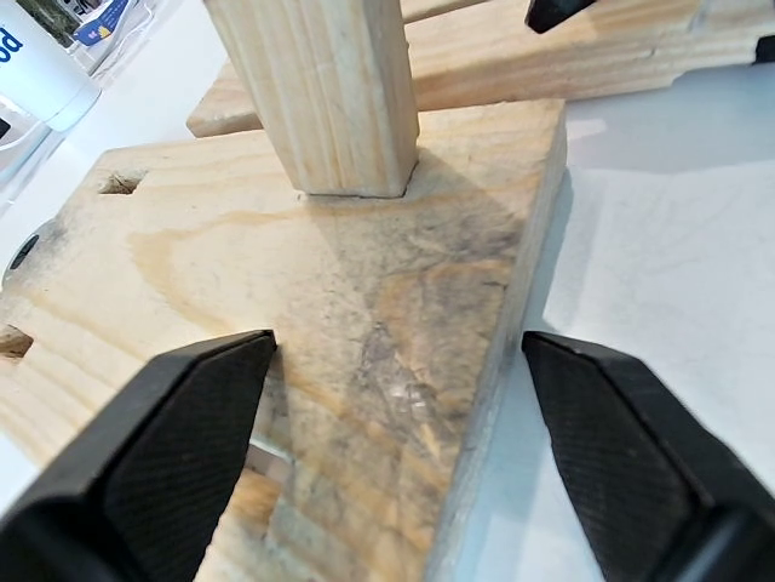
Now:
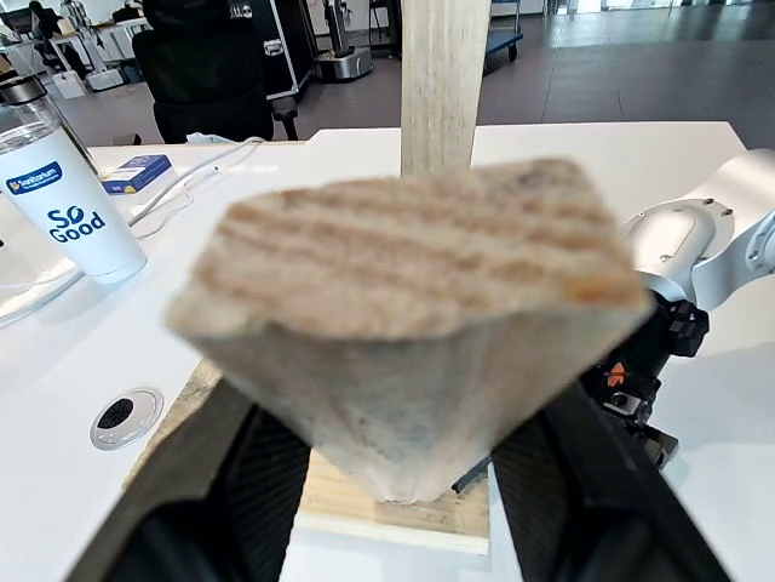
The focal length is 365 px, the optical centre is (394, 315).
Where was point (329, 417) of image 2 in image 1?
moved
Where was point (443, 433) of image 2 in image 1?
moved
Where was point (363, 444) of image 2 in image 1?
moved
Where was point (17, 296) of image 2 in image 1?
out of view
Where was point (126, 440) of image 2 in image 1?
out of view
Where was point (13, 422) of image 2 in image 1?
out of view
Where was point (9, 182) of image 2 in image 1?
out of view
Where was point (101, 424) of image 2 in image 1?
out of view
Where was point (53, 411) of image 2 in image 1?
out of view
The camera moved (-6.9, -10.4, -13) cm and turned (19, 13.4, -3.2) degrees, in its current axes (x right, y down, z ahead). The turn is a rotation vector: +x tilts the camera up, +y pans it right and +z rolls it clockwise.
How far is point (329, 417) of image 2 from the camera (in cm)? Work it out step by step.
Same point in image 1: it moved, so can't triangulate
Estimated depth ≈ 6.4 cm
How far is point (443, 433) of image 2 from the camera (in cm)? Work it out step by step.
Same point in image 1: it moved, so can't triangulate
Estimated depth ≈ 6.6 cm
